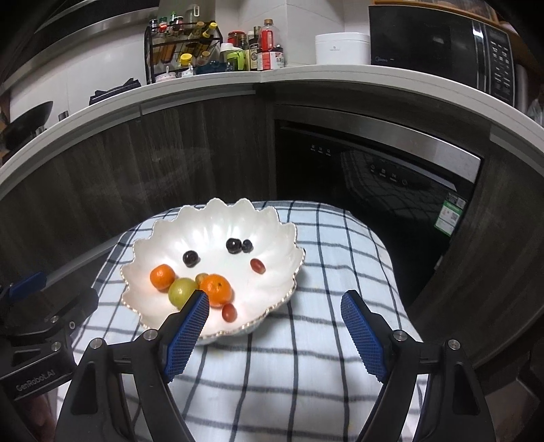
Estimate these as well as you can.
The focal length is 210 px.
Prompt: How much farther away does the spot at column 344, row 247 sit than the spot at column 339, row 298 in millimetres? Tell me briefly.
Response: That's about 81 millimetres.

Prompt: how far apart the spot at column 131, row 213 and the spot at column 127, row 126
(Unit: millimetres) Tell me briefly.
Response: roughly 251 millimetres

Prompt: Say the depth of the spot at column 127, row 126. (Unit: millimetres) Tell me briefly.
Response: The spot at column 127, row 126 sits about 386 millimetres away.

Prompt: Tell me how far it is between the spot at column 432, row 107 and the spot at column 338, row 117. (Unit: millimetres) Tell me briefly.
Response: Roughly 232 millimetres.

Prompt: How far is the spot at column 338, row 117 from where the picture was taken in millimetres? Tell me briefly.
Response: 430 millimetres.

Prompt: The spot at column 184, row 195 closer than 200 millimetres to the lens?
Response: no

